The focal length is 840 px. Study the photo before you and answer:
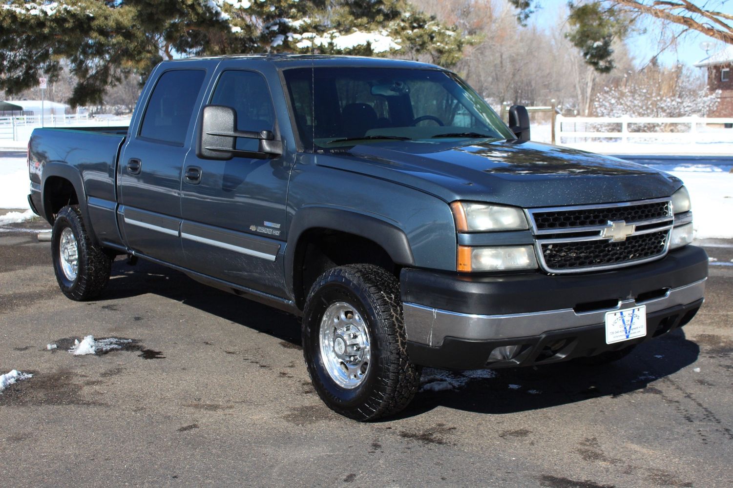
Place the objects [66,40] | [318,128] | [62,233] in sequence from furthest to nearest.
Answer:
[66,40] > [62,233] > [318,128]

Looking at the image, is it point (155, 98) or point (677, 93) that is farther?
point (677, 93)

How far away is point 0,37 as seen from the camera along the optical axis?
60.7 ft

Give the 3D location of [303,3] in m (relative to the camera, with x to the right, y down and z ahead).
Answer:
(-1.62, -6.19, 21.55)

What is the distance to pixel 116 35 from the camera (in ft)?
62.4

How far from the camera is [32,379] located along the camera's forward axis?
502 centimetres

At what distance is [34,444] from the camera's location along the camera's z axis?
13.2ft

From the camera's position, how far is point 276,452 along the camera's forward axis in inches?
155

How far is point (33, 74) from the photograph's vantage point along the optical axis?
2067 centimetres

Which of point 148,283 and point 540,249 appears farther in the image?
point 148,283

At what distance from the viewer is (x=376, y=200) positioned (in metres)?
4.10

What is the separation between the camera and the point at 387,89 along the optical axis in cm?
530

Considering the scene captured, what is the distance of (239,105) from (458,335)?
2336mm

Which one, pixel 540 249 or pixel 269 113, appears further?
pixel 269 113

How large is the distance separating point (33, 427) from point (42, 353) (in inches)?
57.0

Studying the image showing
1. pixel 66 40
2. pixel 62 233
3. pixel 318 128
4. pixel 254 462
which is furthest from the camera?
pixel 66 40

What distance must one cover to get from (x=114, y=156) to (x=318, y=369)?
8.91 ft

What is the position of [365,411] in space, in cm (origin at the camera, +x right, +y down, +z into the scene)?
(0, 84, 422)

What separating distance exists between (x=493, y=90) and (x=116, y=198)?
75.7 meters

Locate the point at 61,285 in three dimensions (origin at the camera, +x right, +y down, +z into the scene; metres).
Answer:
(-2.62, 0.36, 7.20)

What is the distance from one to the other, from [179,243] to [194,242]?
210mm

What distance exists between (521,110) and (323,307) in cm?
251

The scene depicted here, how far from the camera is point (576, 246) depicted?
397 cm
